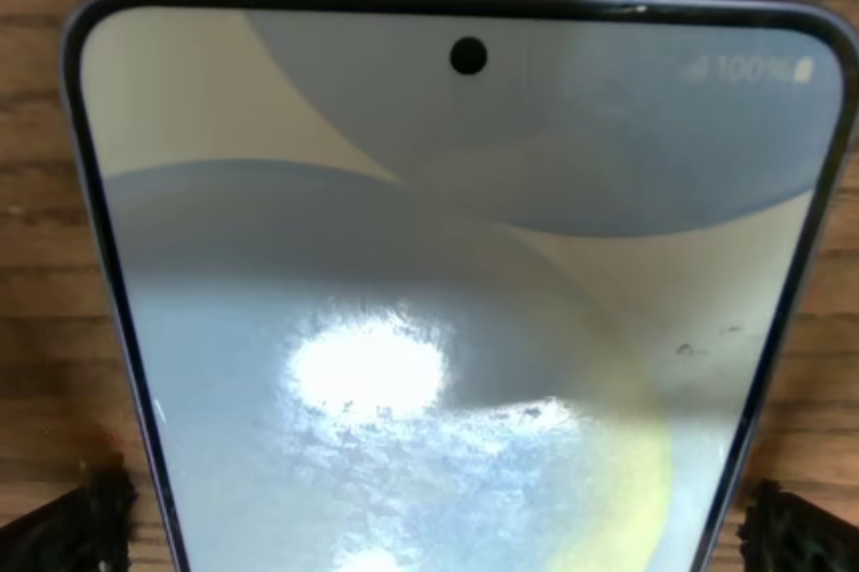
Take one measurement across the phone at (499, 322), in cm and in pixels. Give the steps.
Actual span: about 7.6 cm
Edges: (117, 312), (784, 330)
Span in the image = sqrt((784 - 117)^2 + (330 - 312)^2) = 667 px
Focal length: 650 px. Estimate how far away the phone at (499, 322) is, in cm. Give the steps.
Depth = focal length * actual span / span in the image = 650 * 7.6 / 667 = 7.4 cm
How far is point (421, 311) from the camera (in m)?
0.073
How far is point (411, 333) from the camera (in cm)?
7.5
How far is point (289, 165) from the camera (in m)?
0.066
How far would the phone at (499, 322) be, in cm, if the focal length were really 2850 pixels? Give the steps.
Depth = focal length * actual span / span in the image = 2850 * 7.6 / 667 = 32.5 cm
